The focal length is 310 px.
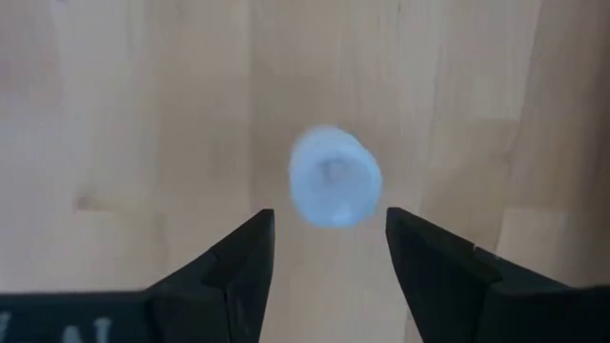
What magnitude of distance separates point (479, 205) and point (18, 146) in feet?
0.823

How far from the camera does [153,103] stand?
158 millimetres

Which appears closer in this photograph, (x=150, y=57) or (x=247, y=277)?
(x=247, y=277)

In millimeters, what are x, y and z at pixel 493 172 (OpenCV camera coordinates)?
(102, 3, 165)

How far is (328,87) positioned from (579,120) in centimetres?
13.3

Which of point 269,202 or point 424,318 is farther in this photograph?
point 269,202

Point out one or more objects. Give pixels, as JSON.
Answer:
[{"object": "lone bottle", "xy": [334, 178]}]

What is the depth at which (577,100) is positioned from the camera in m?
0.157

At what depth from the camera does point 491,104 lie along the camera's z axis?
0.158 m

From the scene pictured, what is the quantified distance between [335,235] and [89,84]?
151mm

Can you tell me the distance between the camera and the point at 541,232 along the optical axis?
171 millimetres

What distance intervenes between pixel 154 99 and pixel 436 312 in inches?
6.05

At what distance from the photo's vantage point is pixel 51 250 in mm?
174

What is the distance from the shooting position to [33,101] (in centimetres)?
15.8

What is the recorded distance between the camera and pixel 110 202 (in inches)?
6.63

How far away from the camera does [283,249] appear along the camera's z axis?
0.174 metres

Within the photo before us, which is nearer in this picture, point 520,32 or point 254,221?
point 254,221

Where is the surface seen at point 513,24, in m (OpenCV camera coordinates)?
(0.103, -0.071, 0.150)
